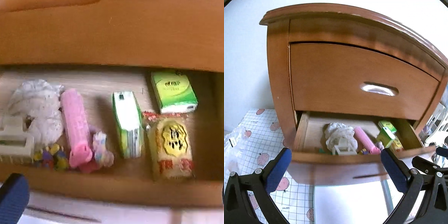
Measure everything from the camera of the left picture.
Check whether the green-white pack @ (127, 128) measures more than 0.041 m from side to side.
Answer:
No
Okay, the pink tube @ (74, 128) versus the green-white pack @ (127, 128): which one's closer to the camera?
Answer:
green-white pack
How much jaw opening does the pink tube @ (74, 128) require (metres)? Number only.
Answer:
0.027
